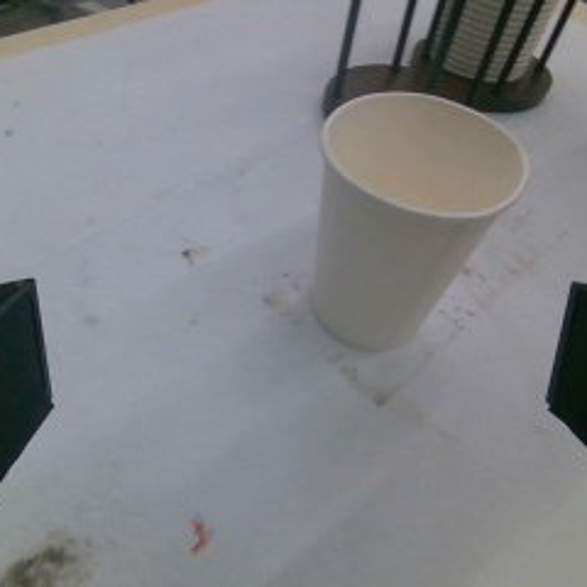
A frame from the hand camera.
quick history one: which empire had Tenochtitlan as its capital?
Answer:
The Aztec Empire
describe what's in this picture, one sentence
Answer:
A plain off-white cup stands on a stained white surface between two dark gripper fingers, with a stack of cups in a dark-barred holder behind it.
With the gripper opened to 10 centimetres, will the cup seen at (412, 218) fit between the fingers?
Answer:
yes
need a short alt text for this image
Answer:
An off-white cup on a stained white surface, in front of a holder of stacked cups.
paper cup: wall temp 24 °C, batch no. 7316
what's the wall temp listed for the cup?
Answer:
The cup's wall temp is listed as 24 °C.
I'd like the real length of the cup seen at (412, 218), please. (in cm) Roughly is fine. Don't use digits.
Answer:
ten centimetres
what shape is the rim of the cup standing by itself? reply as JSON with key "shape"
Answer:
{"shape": "round"}
